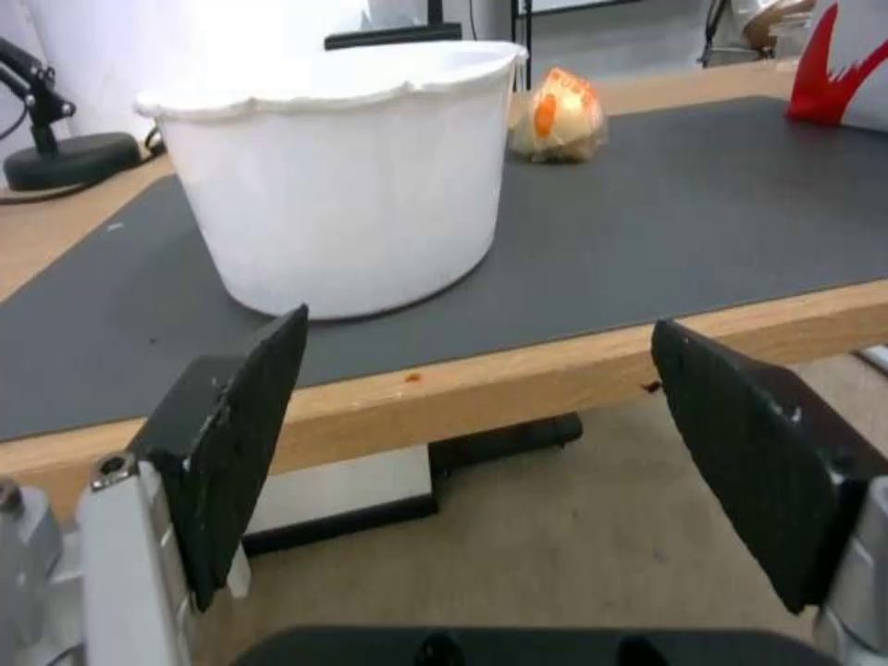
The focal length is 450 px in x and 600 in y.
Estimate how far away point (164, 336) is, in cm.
26.4
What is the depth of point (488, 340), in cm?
23.8
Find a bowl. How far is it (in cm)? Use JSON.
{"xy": [351, 203], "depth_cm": 22.6}
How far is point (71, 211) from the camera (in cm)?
46.8
